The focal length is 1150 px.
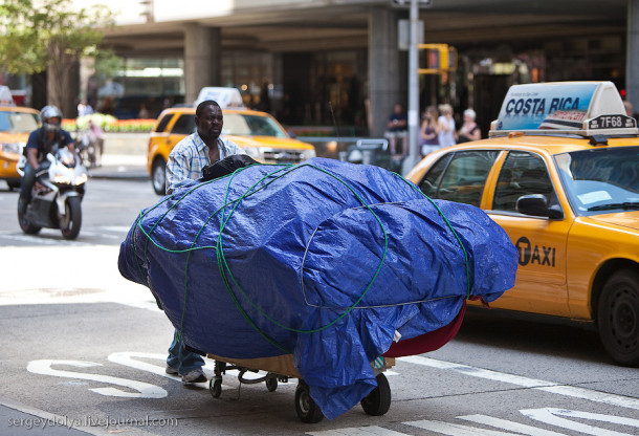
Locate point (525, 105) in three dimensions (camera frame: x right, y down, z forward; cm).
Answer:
(183, -100, 1022)

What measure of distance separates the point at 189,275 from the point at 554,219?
10.6 feet

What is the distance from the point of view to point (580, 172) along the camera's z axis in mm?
8703

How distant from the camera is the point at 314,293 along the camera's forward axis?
18.4 feet

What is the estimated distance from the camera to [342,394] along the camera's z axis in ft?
19.1

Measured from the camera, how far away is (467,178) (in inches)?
369

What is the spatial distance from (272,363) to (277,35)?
142ft

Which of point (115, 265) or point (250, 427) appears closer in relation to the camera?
point (250, 427)

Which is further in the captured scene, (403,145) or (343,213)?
(403,145)

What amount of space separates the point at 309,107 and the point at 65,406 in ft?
165

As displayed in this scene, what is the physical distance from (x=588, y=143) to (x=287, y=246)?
4.07m

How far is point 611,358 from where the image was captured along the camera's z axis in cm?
821

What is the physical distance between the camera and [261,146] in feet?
76.4

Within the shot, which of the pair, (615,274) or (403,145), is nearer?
(615,274)

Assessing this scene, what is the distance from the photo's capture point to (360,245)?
584 centimetres

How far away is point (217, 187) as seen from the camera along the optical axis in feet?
21.4

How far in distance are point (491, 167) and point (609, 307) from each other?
1691 mm

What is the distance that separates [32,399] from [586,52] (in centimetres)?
3727

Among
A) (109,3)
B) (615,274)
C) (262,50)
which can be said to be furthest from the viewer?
(262,50)

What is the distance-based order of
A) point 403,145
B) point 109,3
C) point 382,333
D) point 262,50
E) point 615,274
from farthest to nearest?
1. point 262,50
2. point 109,3
3. point 403,145
4. point 615,274
5. point 382,333

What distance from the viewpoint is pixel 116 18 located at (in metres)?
42.0

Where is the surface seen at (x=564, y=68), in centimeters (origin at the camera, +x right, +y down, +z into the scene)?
(900, -549, 4241)

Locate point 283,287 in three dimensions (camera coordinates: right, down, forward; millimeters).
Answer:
(-179, 345, 5711)
